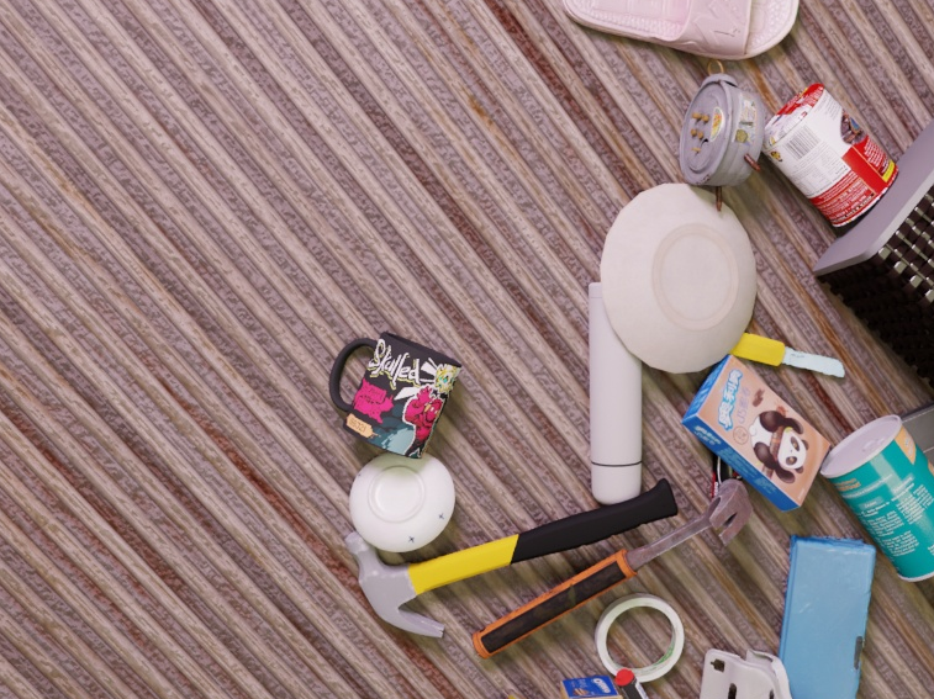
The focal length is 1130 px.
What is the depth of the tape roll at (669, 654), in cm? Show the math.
Edge pixels: (594, 638), (685, 638)
Real span across the line of sight ≈ 9.7 cm
Span in pixels = 685 − 594 = 91 px
Distance from the camera = focal length × real span ÷ span in pixels = 1130 × 9.7 ÷ 91 = 120.5 cm
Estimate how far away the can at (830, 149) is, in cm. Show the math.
Edge pixels: (781, 107), (874, 205)
Real span across the line of sight ≈ 13.5 cm
Span in pixels = √((874 − 781)² + (205 − 107)²) = 135 px
Distance from the camera = focal length × real span ÷ span in pixels = 1130 × 13.5 ÷ 135 = 113.0 cm
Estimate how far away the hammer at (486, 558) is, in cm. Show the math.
Edge pixels: (358, 567), (676, 512)
Real span across the line of sight ≈ 32.1 cm
Span in pixels = √((676 − 358)² + (567 − 512)²) = 323 px
Distance from the camera = focal length × real span ÷ span in pixels = 1130 × 32.1 ÷ 323 = 112.3 cm
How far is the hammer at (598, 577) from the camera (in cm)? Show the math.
Edge pixels: (481, 656), (748, 492)
Real span across the line of sight ≈ 31.1 cm
Span in pixels = √((748 − 481)² + (656 − 492)²) = 313 px
Distance from the camera = focal length × real span ÷ span in pixels = 1130 × 31.1 ÷ 313 = 112.3 cm
